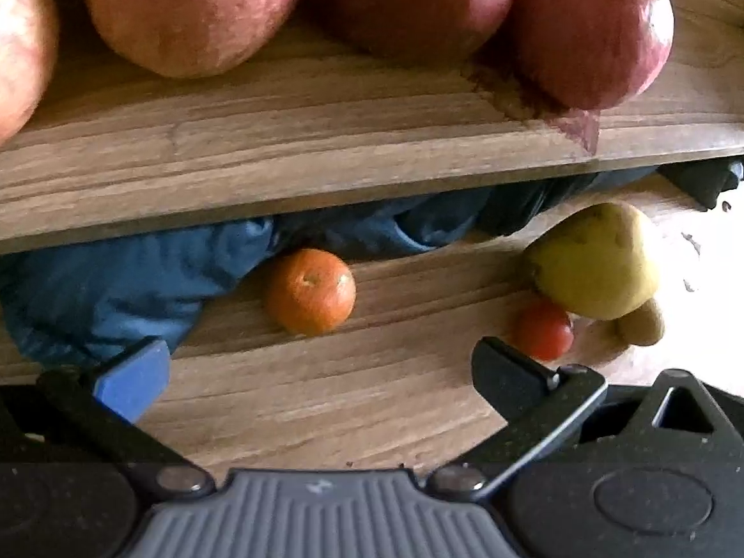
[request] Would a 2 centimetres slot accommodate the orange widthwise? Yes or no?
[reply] no
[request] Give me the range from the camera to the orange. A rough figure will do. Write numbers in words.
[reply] seventeen centimetres
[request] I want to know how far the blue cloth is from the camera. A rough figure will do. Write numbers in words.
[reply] fourteen centimetres
